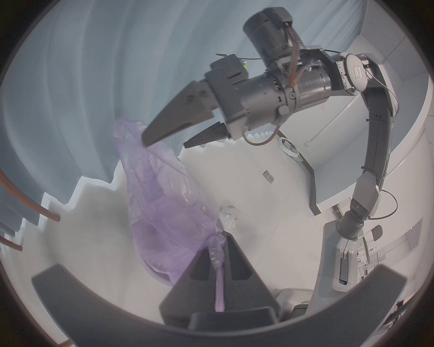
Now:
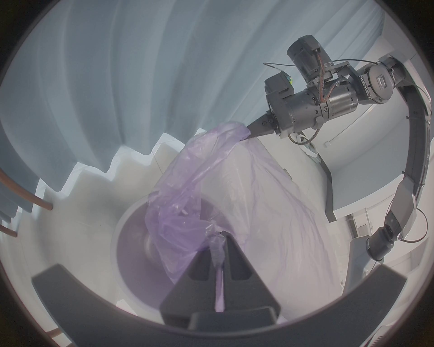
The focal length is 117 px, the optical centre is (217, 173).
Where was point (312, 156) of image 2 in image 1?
[294, 156]
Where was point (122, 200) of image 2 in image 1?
[126, 207]
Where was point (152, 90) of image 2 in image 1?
[150, 116]
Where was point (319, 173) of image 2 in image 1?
[301, 171]
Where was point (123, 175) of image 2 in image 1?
[124, 186]
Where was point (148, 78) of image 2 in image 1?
[147, 108]
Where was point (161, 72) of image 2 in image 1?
[156, 101]
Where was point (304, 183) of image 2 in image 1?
[286, 182]
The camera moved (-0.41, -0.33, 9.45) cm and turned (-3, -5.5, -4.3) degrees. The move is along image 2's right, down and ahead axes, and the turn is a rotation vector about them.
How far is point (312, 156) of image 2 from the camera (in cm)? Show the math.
Same point in image 1: (294, 156)
Lens distortion: too large to triangulate
Estimated depth ≈ 139.6 cm
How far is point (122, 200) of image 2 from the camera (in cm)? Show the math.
Same point in image 1: (126, 207)
Lens distortion: too large to triangulate
Estimated depth ≈ 33.6 cm
